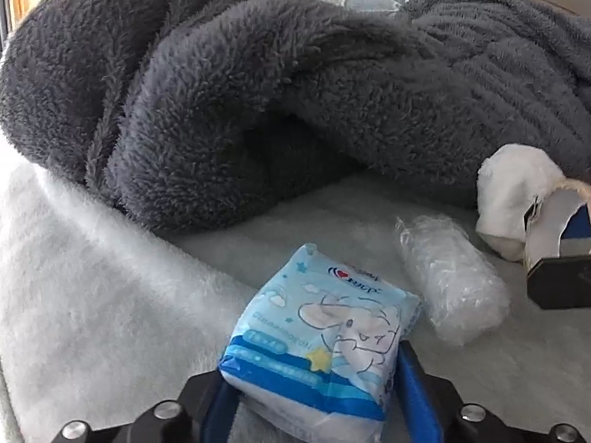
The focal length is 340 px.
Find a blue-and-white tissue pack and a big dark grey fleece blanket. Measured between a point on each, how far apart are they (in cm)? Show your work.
Blue-and-white tissue pack: pixel (311, 354), depth ≈ 9.9 cm
Big dark grey fleece blanket: pixel (177, 80), depth ≈ 11.1 cm
Offset across the image ≈ 11.3 cm
Depth offset = 11.1 − 9.9 = 1.2 cm
Straight-line distance = √(offset across the image² + depth offset²) = √(11.3² + 1.2²) = 11.4 cm
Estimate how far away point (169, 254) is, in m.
0.144
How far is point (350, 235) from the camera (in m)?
0.186
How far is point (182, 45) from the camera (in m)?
0.112
